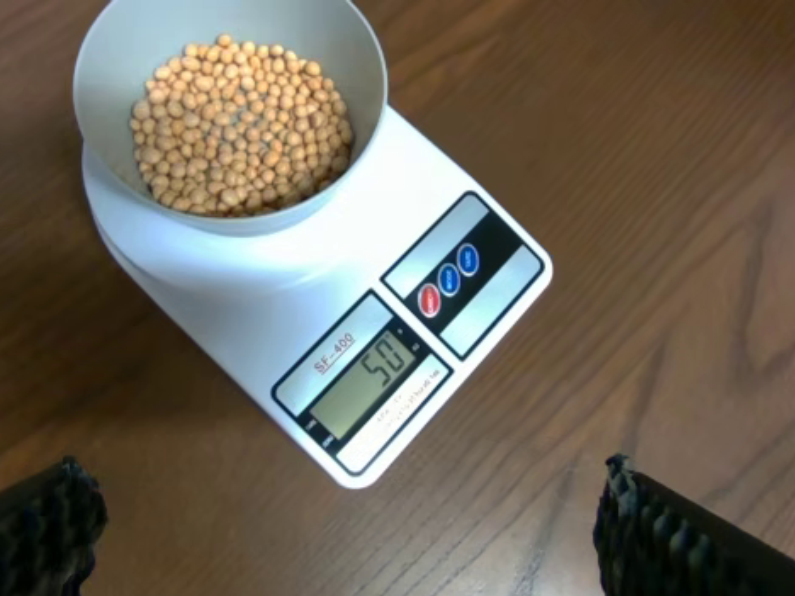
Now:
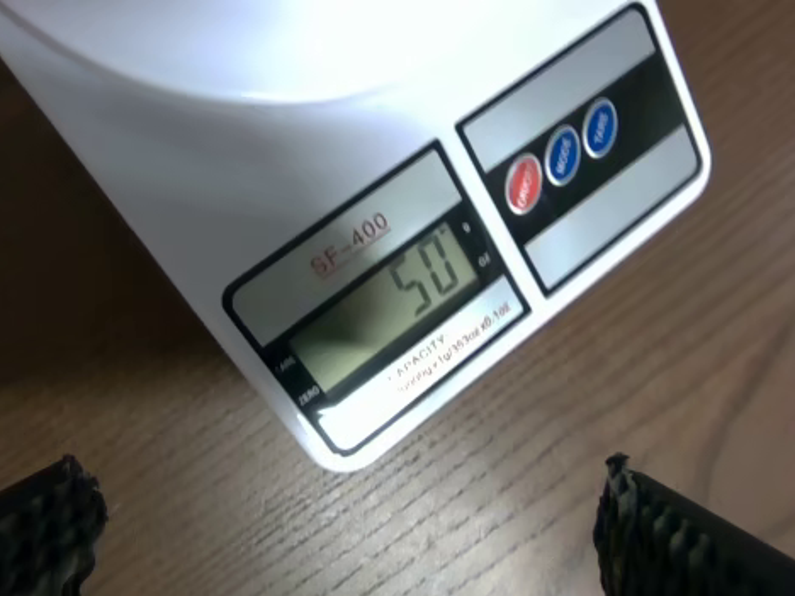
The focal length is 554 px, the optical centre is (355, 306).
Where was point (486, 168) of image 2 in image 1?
[404, 297]
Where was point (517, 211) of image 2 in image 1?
[429, 315]
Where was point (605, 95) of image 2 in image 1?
[465, 241]
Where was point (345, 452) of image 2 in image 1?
[357, 474]
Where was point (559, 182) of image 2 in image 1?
[451, 294]
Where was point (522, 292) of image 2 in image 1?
[445, 361]
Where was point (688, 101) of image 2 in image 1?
[522, 231]
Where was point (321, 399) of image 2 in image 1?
[336, 443]
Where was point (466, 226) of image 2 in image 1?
[400, 330]
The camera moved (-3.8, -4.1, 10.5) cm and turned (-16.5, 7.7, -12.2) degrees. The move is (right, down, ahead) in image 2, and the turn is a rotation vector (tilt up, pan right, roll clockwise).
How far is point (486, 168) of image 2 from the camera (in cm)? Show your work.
Match in image 1: (404, 297)
Lens distortion: small
Corrected for the turn = (404, 297) rotated by (16.5, -7.7, 12.2) degrees = (348, 137)
Shift in x = 348 − 486 = -138 px
Pixels from centre = 348 − 355 = -7 px
Depth = (focal length × move right − pixels from centre × move ahead) ÷ shift = (554 × (-3.8) − (-7) × 10.5) ÷ (-138) = (-2105.2 − (-73.5)) ÷ (-138) = -2031.7 ÷ (-138) = 14.7 cm
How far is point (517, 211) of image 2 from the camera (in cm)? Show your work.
Match in image 1: (429, 315)
Lens distortion: small
Corrected for the turn = (429, 315) rotated by (16.5, -7.7, 12.2) degrees = (369, 161)
Shift in x = 369 − 517 = -148 px
Pixels from centre = 369 − 355 = 14 px
Depth = (focal length × move right − pixels from centre × move ahead) ÷ shift = (554 × (-3.8) − 14 × 10.5) ÷ (-148) = (-2105.2 − 147) ÷ (-148) = -2252.2 ÷ (-148) = 15.2 cm
